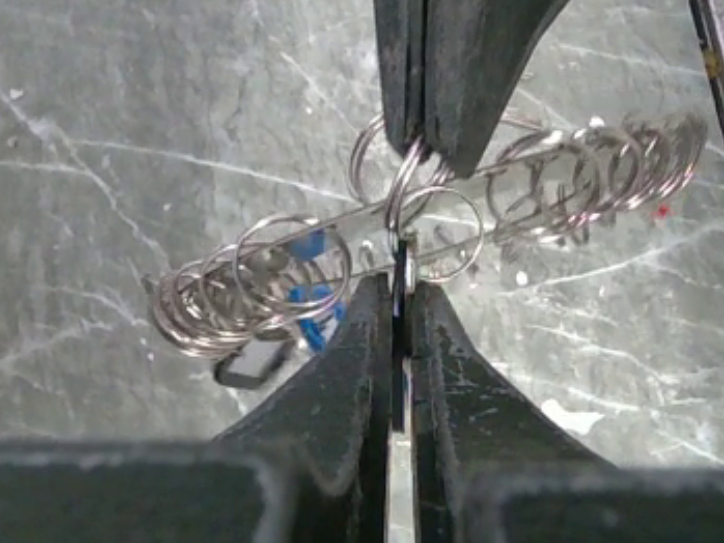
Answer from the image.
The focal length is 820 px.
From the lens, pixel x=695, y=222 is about 0.47 metres away.
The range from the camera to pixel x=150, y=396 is 0.50 metres.
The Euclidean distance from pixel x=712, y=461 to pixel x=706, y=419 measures 0.02 metres.
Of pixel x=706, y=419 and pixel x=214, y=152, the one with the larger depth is pixel x=214, y=152.
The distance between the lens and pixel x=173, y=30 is 0.55 metres.
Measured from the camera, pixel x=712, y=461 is 0.44 metres away.
